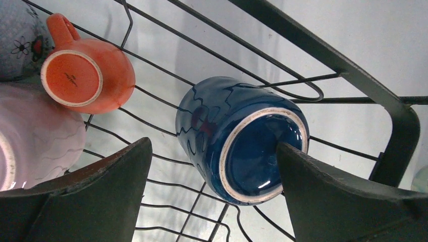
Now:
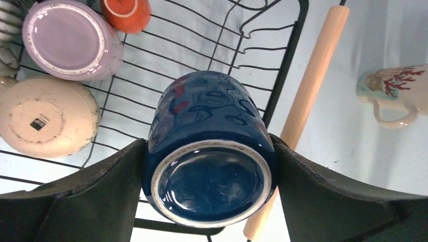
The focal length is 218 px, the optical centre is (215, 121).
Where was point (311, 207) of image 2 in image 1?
on the gripper
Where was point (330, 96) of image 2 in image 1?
hidden
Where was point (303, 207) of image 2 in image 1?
on the gripper
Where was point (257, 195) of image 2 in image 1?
moved
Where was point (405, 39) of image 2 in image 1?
out of view
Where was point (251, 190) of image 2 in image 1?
moved
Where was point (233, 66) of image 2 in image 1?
hidden
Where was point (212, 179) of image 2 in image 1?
moved
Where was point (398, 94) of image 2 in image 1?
out of view
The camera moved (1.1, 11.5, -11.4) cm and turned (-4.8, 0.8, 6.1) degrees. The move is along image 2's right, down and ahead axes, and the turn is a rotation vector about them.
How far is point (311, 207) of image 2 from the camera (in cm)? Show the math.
Match in image 1: it moves with the camera, so can't triangulate
Depth by eye ≈ 8.8 cm
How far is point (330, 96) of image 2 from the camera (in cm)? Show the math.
Match in image 1: hidden, so can't triangulate
Depth by eye ≈ 45.5 cm
